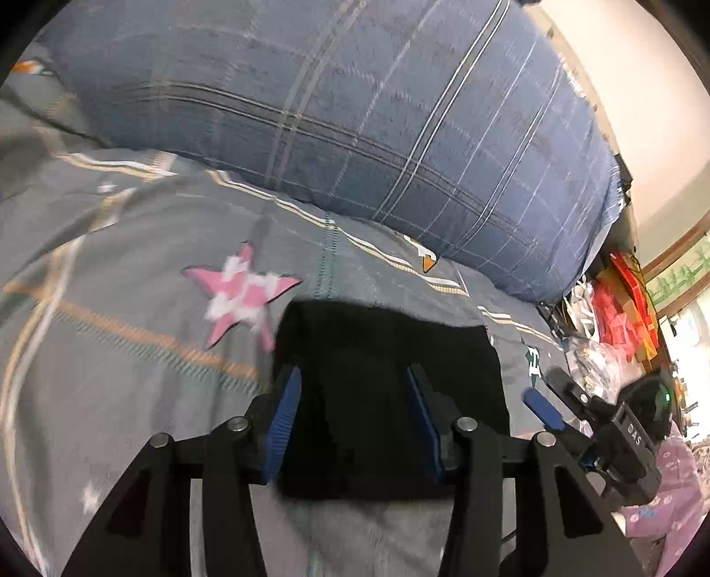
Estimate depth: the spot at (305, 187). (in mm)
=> 318 mm.
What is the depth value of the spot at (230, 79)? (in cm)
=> 19.7 cm.
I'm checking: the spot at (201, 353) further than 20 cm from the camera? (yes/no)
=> No.
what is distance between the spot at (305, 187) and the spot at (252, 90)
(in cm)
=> 13.9 cm.
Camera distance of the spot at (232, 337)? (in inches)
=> 6.7 in.
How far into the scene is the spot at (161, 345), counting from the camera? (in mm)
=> 140 mm.
